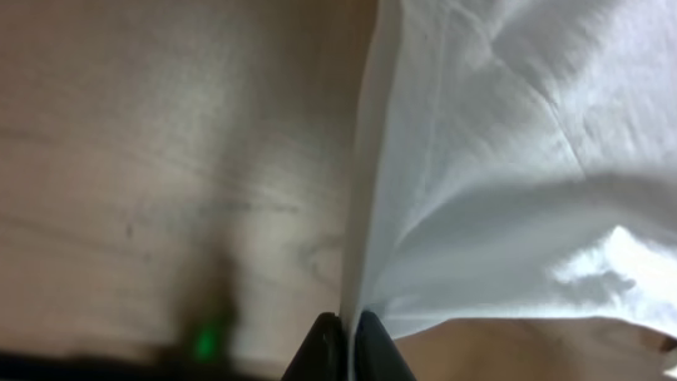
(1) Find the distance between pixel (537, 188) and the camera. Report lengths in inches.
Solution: 10.3 inches from the camera.
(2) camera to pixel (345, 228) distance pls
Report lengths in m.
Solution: Maybe 0.279 metres.
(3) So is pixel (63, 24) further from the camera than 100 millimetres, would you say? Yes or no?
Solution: Yes.
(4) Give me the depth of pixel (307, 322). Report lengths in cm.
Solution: 33.0 centimetres, roughly.
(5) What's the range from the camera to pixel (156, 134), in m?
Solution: Depth: 0.230 metres.
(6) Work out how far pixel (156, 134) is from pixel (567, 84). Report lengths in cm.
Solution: 23.6 centimetres or so.
